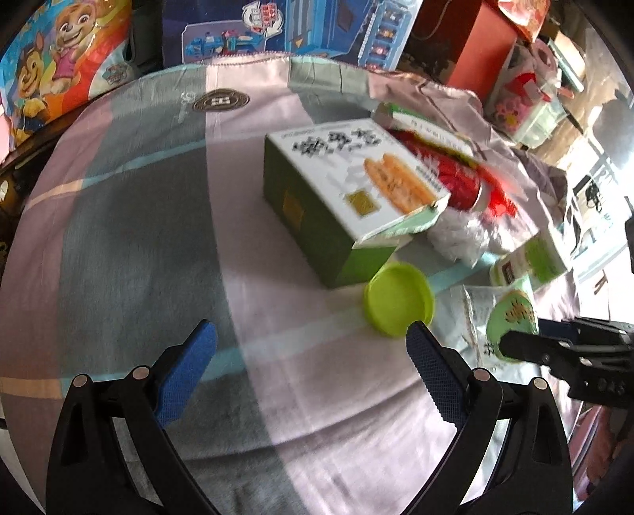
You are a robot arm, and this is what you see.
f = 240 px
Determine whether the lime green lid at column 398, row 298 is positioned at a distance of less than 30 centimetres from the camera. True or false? true
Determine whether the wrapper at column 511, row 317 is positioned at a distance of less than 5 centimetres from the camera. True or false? false
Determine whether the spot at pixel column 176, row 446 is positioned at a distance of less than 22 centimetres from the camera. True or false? true
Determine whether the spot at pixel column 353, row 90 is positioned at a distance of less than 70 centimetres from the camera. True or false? true
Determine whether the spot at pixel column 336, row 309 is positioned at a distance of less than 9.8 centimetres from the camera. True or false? false
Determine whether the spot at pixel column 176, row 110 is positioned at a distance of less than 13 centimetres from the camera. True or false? false
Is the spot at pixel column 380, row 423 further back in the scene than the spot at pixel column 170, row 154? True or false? false
